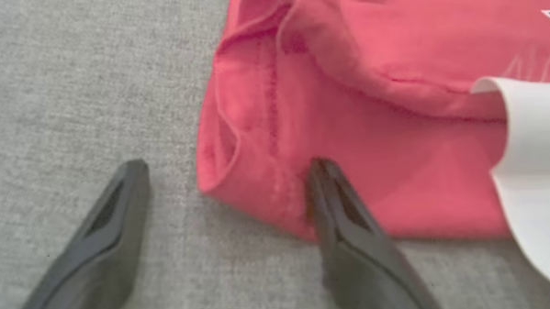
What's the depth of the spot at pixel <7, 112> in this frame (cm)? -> around 9.8 cm
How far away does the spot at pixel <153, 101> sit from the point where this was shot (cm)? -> around 11.1 cm
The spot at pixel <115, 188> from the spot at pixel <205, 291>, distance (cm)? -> around 2.6 cm
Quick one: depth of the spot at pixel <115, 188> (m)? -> around 0.084 m
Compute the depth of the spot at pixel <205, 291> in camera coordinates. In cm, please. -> around 8.1 cm
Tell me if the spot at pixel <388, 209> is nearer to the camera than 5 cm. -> no
